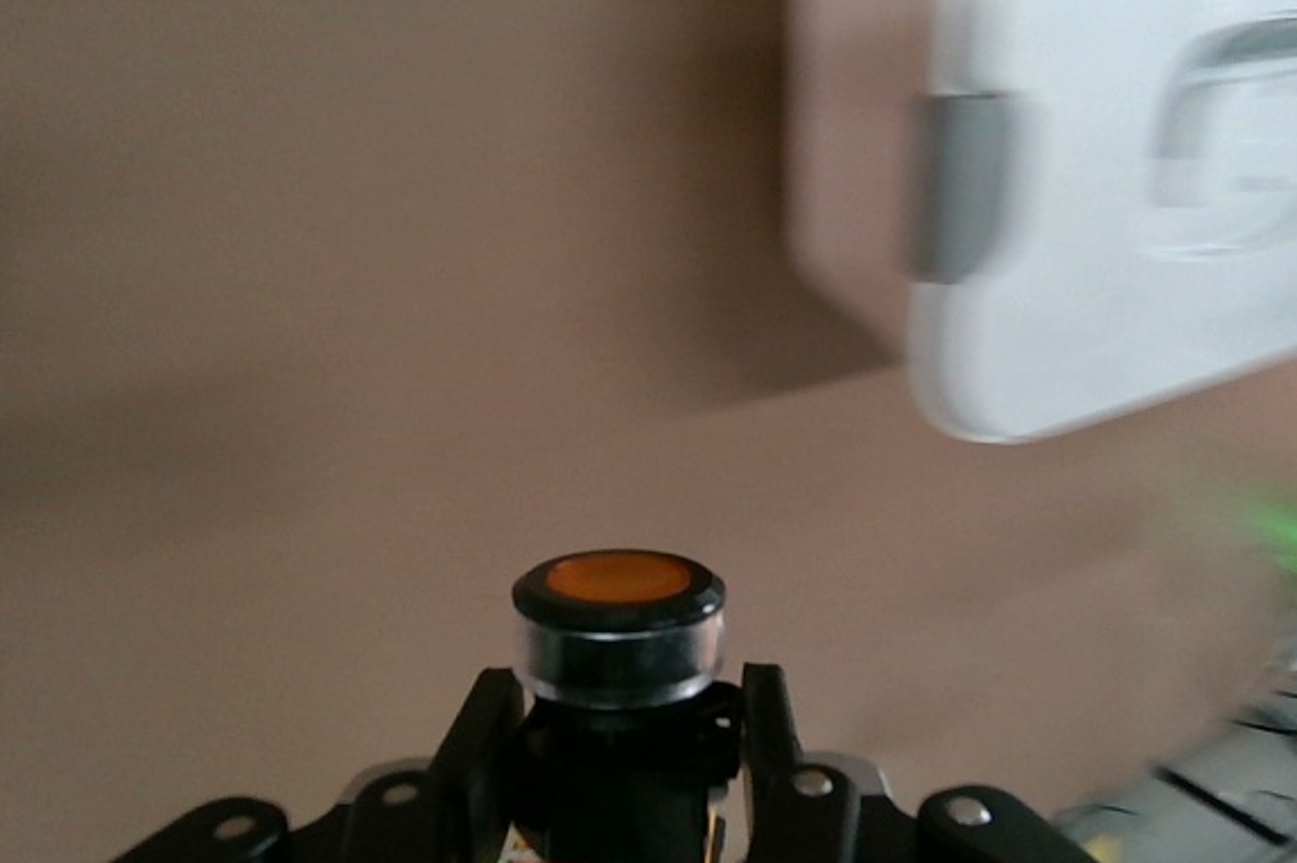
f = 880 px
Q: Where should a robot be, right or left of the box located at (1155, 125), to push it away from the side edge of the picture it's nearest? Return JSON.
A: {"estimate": "right"}
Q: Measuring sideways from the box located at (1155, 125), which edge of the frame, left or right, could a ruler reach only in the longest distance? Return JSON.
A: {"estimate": "left"}
